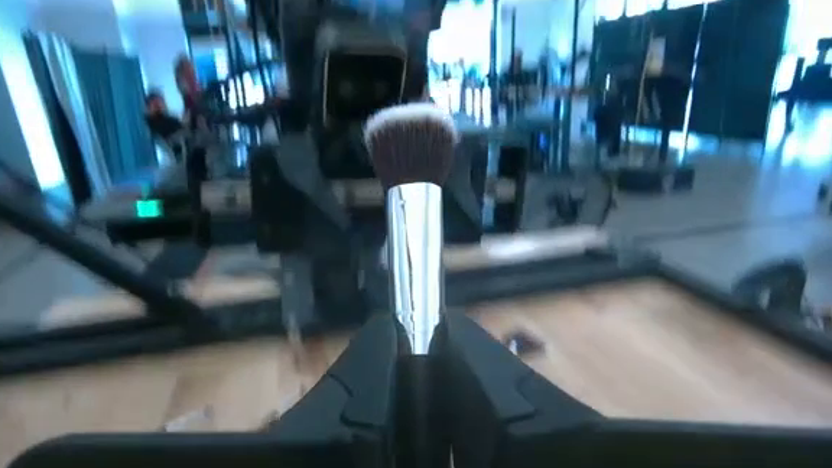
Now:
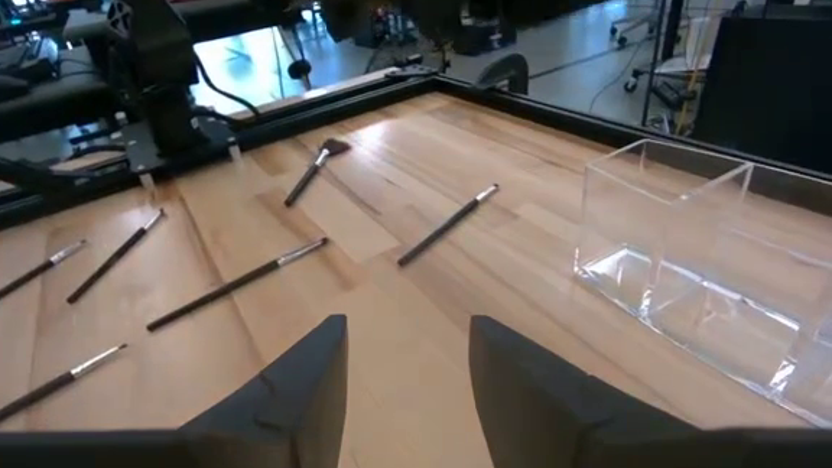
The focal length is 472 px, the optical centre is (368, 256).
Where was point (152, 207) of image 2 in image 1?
[293, 376]
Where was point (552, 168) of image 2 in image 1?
out of view
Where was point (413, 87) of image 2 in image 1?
[626, 271]
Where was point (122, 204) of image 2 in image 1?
[261, 361]
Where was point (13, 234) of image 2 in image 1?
[143, 370]
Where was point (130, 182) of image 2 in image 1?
[276, 330]
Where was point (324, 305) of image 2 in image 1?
out of view
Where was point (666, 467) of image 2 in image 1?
on the gripper
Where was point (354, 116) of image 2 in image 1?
[543, 292]
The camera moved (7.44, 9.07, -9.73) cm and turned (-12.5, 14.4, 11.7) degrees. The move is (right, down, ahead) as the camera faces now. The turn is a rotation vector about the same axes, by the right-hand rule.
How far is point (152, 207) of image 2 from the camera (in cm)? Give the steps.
In image 1: (293, 376)
Lens distortion: small
Corrected for the turn = (293, 376) rotated by (12.5, -14.4, -11.7) degrees = (186, 301)
Disparity in y = 301 - 207 = 94 px
Pixels from centre = 301 - 256 = 45 px
Depth = (focal length * move down - pixels from centre * move ahead) / disparity = (472 * 9.07 - 45 * (-9.73)) / 94 = (4281.04 - (-437.85)) / 94 = 4718.89 / 94 = 50.2 cm
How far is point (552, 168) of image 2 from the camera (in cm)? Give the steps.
In image 1: out of view, so can't triangulate
Depth ≈ 44.6 cm
